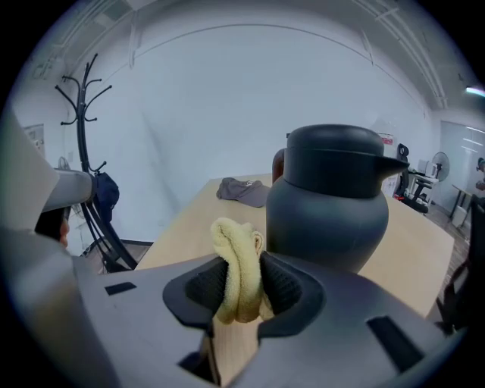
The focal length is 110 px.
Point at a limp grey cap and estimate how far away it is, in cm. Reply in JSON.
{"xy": [251, 193], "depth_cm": 44.6}
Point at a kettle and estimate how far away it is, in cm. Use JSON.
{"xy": [327, 213], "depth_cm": 7.3}
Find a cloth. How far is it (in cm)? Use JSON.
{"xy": [239, 244], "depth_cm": 8.7}
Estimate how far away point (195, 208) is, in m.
0.483
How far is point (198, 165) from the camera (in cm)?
88.5
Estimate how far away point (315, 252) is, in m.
0.094
